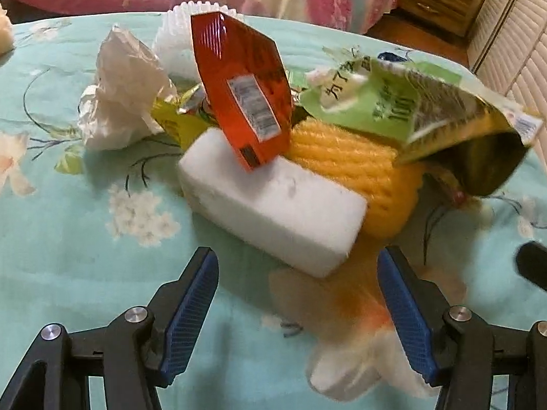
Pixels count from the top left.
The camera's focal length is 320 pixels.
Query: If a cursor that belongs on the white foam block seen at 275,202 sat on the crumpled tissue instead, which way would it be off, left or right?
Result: Left.
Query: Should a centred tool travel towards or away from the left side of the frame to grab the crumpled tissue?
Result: Towards.
